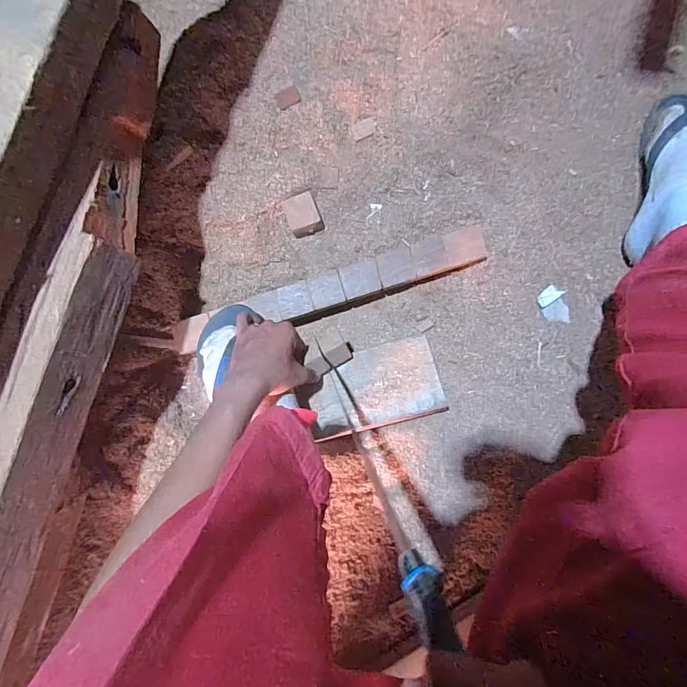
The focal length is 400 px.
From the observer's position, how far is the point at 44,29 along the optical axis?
371 mm

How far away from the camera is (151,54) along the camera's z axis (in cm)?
51.9

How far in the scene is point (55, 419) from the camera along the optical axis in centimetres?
45.1

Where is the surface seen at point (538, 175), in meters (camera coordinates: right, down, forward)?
(0.311, -0.269, 0.644)

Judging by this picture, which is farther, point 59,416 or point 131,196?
point 131,196

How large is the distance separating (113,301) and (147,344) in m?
0.209

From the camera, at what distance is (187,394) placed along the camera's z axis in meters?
0.672

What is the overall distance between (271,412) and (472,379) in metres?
0.383

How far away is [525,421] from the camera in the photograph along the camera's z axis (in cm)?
61.0

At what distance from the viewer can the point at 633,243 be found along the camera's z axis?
1.893ft

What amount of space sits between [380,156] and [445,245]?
0.617 feet

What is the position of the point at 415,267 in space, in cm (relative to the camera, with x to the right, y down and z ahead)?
(11.1, -11.6, 62.0)

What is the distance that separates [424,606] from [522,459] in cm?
38.8

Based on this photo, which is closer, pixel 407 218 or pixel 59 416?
pixel 59 416

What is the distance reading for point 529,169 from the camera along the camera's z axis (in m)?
0.646

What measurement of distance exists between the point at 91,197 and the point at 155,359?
30.0 centimetres

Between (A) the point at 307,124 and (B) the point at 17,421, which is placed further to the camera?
(A) the point at 307,124

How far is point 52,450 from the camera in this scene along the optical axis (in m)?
0.456

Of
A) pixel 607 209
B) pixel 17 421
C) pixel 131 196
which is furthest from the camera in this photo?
pixel 607 209

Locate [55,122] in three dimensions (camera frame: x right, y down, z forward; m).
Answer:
(-0.291, -0.223, 0.407)

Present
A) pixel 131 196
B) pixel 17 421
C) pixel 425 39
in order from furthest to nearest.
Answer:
pixel 425 39 → pixel 131 196 → pixel 17 421

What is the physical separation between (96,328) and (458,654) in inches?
26.12

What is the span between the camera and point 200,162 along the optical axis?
669 mm
